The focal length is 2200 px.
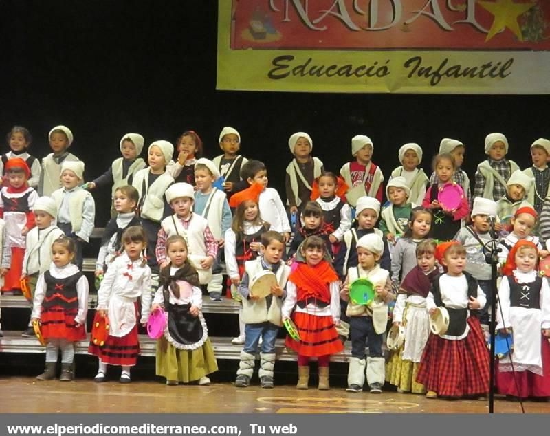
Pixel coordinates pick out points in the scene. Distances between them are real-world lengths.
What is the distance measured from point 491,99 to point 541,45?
791 mm

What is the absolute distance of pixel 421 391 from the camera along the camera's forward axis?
1345cm

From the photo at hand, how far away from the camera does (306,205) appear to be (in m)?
14.3

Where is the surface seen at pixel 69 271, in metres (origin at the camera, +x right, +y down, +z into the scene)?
(-1.30, 0.34, 13.93)

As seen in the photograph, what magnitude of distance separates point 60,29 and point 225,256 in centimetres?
335

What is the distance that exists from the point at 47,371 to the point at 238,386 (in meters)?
1.26

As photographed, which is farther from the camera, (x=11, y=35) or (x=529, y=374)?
(x=11, y=35)

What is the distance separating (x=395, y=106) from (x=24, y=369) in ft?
12.0

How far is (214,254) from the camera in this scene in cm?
1428

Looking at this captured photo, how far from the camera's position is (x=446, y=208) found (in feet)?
48.8

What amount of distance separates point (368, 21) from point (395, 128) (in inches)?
35.5

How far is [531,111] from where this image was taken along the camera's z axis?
1638cm

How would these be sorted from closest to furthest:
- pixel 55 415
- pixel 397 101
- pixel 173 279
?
pixel 55 415 → pixel 173 279 → pixel 397 101

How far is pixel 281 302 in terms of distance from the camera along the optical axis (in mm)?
13726

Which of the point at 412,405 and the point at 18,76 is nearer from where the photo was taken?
the point at 412,405

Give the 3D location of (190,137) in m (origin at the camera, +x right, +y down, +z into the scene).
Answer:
(-0.60, -0.57, 15.59)

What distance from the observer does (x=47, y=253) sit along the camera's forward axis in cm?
1435

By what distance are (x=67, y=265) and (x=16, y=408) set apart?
77.5 inches

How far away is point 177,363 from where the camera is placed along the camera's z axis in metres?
13.7

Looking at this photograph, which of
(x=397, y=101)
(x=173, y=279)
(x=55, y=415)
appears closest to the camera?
(x=55, y=415)

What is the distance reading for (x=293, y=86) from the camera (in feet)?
53.3

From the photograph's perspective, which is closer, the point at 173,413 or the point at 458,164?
the point at 173,413

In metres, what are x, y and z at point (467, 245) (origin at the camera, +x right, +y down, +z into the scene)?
(1.24, 0.18, 14.21)
